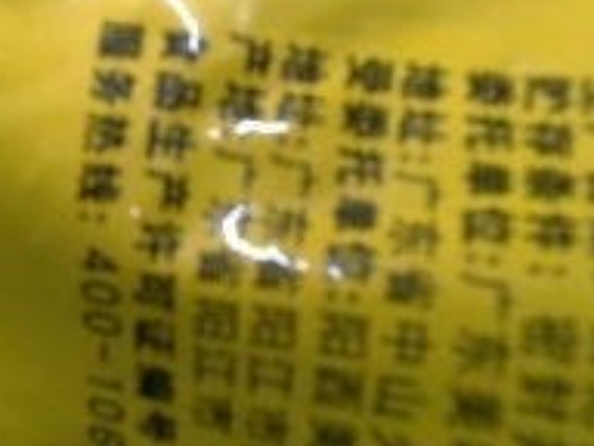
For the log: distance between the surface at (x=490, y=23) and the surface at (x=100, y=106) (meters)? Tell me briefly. Going straight from the surface at (x=490, y=23) to the surface at (x=100, y=106) covers 0.032 m.
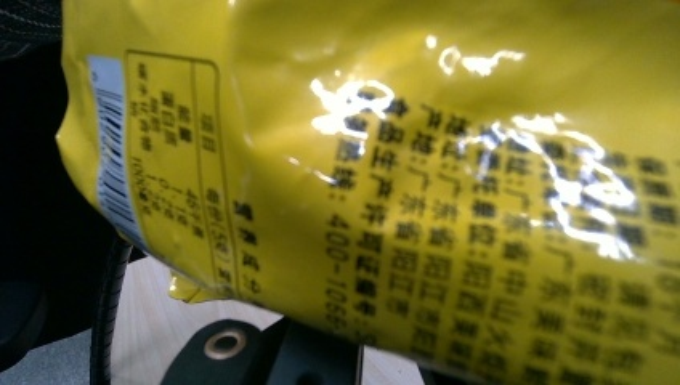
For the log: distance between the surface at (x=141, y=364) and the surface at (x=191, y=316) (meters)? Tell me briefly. Going straight from the surface at (x=141, y=364) to the surface at (x=191, y=316) covers 0.047 m.
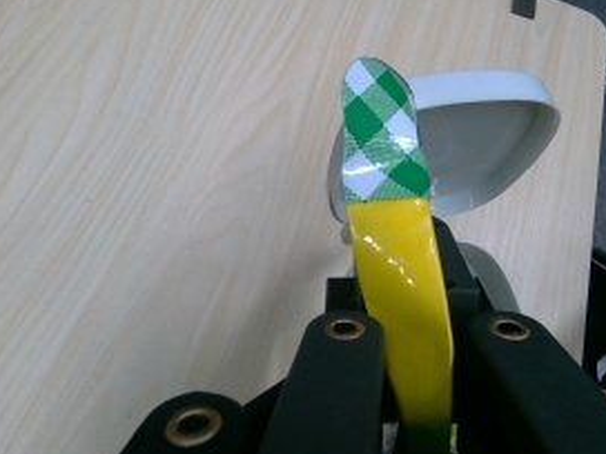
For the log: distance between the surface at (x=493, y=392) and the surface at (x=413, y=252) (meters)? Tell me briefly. Going straight from the surface at (x=493, y=392) to the surface at (x=413, y=252) covers 0.026 m.
